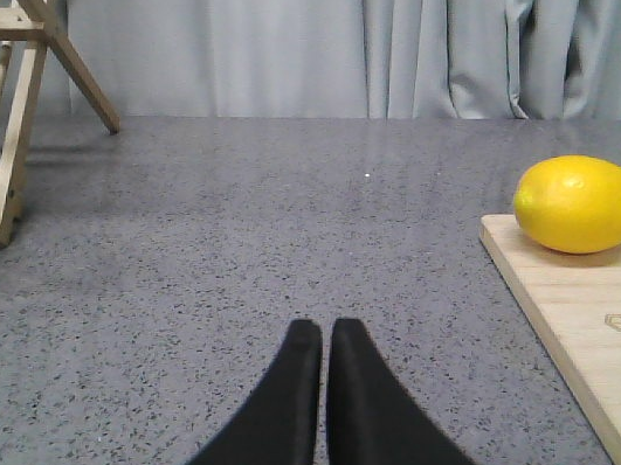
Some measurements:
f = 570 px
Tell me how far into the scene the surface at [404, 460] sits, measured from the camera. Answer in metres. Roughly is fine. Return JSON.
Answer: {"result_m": 0.07}
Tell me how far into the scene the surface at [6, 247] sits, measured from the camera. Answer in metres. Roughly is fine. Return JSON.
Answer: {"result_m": 0.43}
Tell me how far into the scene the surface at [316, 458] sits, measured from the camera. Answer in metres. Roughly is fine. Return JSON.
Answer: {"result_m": 0.26}
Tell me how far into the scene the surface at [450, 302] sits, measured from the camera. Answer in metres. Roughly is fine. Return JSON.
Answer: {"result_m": 0.37}
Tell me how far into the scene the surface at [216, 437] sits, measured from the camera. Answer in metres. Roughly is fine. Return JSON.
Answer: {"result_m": 0.08}
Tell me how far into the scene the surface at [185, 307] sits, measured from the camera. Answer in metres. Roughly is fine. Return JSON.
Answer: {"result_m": 0.36}
